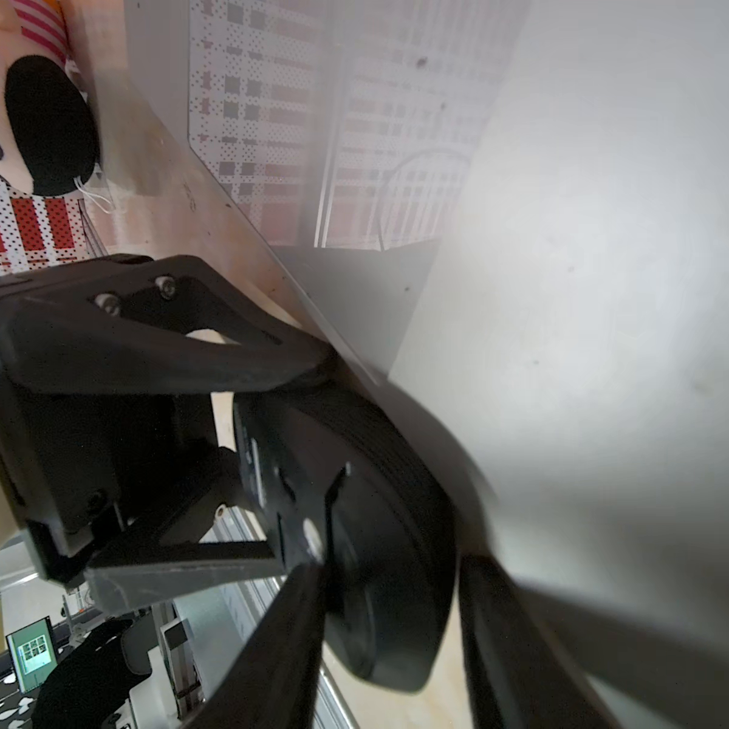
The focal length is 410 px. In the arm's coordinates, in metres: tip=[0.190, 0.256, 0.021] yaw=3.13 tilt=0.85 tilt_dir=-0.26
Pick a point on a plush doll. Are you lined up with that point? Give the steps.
Plush doll: at (13, 102)
Where the gripper would land, going straight down: (391, 591)
Gap right in the image ≈ -0.390 m
Gap up in the image ≈ 0.163 m
Image right, in the arm's axes = (cos(yaw), sin(yaw)) = (cos(3.13), sin(3.13)) = (-1.000, 0.012)
Image up, in the arm's axes = (-sin(yaw), cos(yaw)) = (-0.012, -1.000)
Move = gap right * image right + gap up * image up = -0.390 * (-1.000, 0.012) + 0.163 * (-0.012, -1.000) = (0.388, -0.168) m
Goal = tip + move = (0.190, 0.256) + (0.388, -0.168) = (0.578, 0.088) m
Distance to move = sqrt(0.388^2 + (-0.168)^2) = 0.423 m
Lined up (within 0.02 m)? 0.423 >= 0.02, so no
